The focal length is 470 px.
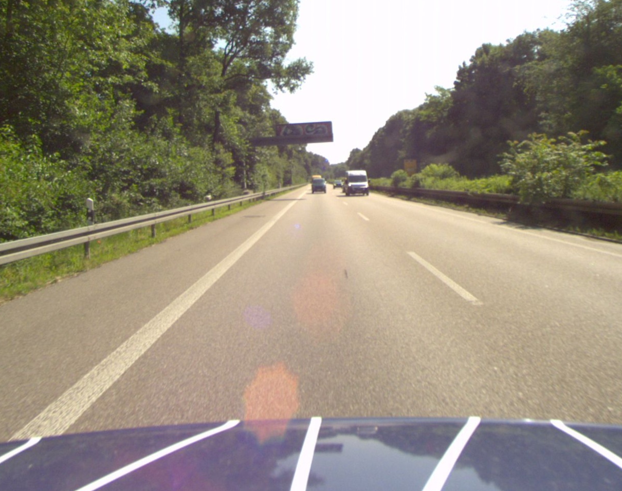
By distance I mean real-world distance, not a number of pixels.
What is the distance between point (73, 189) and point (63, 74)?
16.9 feet

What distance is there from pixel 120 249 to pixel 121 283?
4757 mm

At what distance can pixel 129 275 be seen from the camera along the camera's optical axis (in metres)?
8.98

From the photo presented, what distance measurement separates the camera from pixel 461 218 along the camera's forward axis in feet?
61.8

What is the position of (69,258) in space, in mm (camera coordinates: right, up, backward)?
(-5337, -230, -10529)

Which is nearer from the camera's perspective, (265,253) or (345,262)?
(345,262)

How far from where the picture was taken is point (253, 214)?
2341 centimetres

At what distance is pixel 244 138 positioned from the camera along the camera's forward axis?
43925 millimetres

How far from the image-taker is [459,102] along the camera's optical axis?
7549 cm

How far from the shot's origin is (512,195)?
1782 cm

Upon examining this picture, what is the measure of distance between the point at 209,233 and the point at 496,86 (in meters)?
62.4

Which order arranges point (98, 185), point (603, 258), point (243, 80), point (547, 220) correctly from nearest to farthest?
1. point (603, 258)
2. point (547, 220)
3. point (98, 185)
4. point (243, 80)

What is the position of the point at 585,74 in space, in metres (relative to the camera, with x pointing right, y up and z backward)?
(27.11, 16.85, -43.92)

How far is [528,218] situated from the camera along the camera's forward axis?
1606 cm

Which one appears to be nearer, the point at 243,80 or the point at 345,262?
the point at 345,262

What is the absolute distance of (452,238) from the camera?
42.7ft

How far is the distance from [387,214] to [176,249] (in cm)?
1166

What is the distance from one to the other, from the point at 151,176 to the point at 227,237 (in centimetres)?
688

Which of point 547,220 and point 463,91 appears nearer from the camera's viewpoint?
point 547,220

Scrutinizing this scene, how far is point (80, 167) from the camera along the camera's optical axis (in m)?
14.7

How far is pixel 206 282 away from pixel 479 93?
67.6 meters

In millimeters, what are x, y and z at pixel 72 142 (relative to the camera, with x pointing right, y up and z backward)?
(-7376, 3211, -14252)

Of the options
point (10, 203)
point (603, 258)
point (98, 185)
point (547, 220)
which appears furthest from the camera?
point (98, 185)
